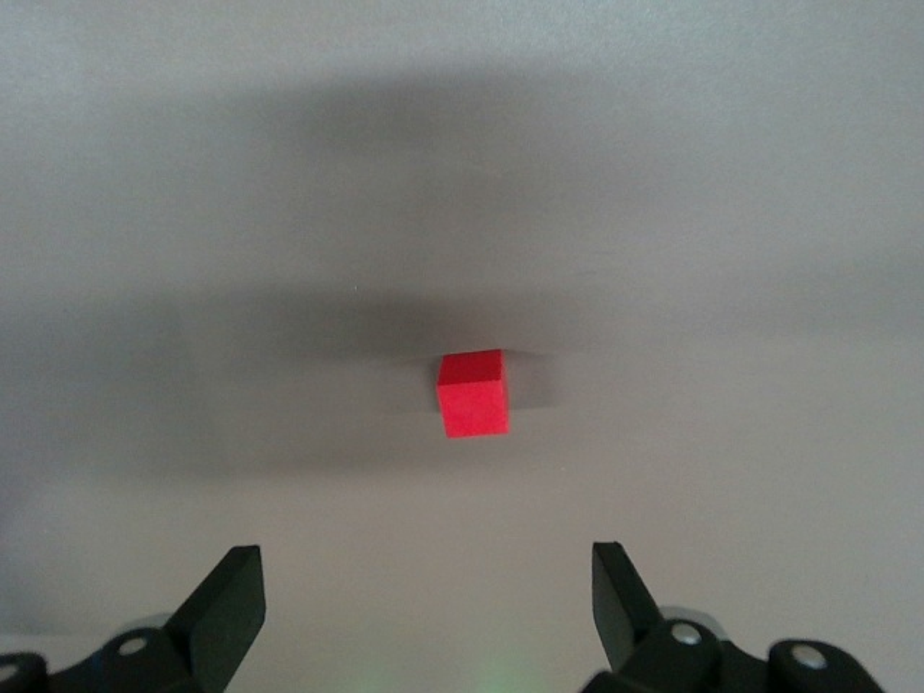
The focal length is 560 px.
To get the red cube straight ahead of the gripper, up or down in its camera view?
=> Up
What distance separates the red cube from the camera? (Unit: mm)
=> About 302 millimetres
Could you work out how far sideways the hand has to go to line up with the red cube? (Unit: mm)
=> 16 millimetres right
